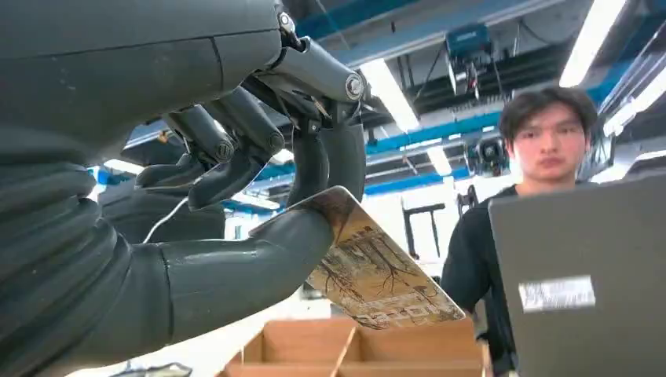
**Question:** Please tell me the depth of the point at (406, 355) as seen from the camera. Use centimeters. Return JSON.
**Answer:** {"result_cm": 25.3}

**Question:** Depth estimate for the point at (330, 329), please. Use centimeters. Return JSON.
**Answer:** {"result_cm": 28.6}

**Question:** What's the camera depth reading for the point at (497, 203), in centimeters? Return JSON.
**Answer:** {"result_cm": 33.9}

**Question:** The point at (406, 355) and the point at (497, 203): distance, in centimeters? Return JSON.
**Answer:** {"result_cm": 17.7}

